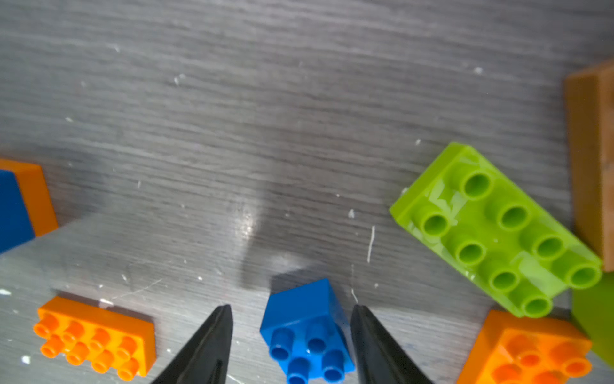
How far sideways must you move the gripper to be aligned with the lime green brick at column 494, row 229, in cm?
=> right 6.4
